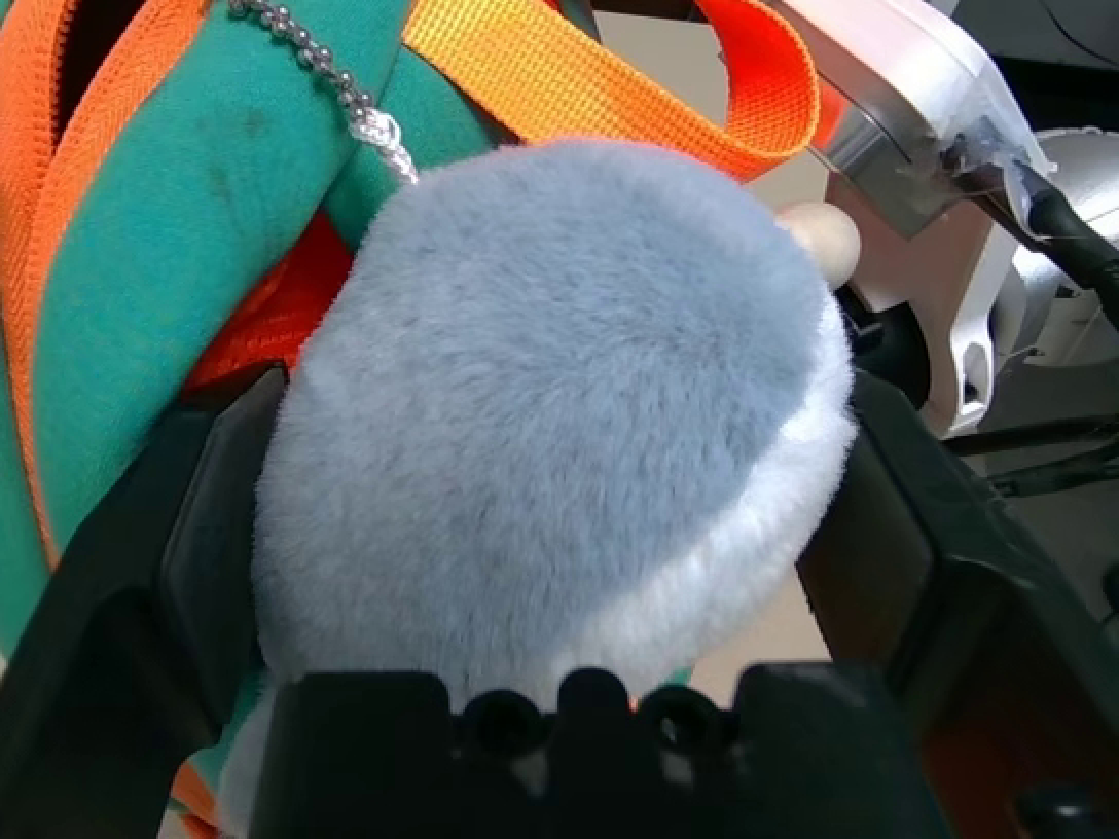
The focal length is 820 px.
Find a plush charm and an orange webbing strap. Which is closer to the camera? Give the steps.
Plush charm: pixel (564, 439), depth ≈ 8.3 cm
Orange webbing strap: pixel (546, 79), depth ≈ 11.7 cm
Depths: 8.3 < 11.7
Closer to the camera: plush charm
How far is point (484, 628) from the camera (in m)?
0.081
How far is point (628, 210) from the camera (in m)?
0.093
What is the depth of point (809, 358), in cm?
8.8
